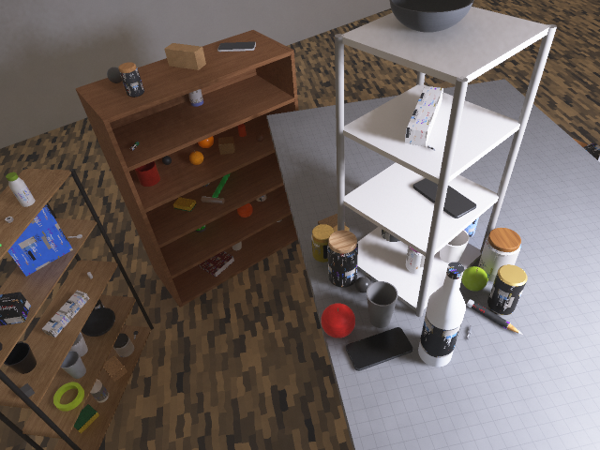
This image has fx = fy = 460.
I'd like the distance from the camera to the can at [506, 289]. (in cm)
Approximately 107.2 centimeters.
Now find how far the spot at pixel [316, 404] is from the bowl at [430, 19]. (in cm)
Approximately 160.2 centimeters.
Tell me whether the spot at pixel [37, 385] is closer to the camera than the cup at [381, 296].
No.
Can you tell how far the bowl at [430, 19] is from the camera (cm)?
Approximately 81.5 centimeters.
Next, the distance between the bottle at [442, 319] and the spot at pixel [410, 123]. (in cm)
Approximately 40.7 centimeters.
